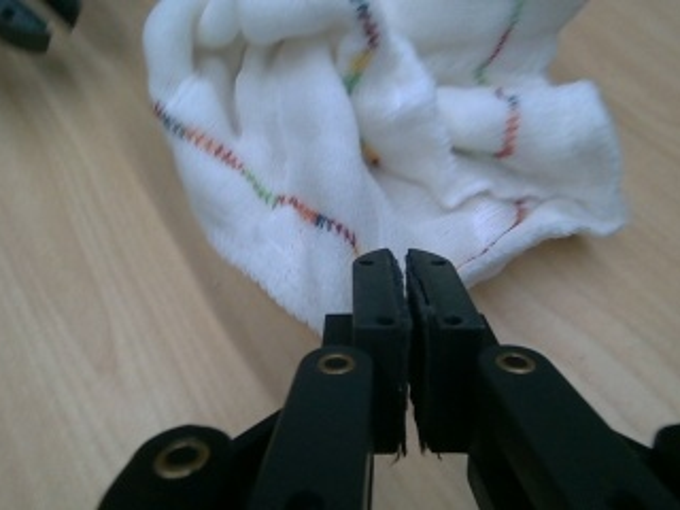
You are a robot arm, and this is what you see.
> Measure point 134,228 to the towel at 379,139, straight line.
Around 91 millimeters.
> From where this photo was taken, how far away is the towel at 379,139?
Approximately 129 millimeters.
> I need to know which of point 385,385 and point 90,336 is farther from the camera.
Farther: point 90,336
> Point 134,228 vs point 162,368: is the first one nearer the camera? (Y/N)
N
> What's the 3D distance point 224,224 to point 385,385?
approx 90 millimeters
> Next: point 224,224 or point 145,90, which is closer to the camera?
Should be point 224,224.
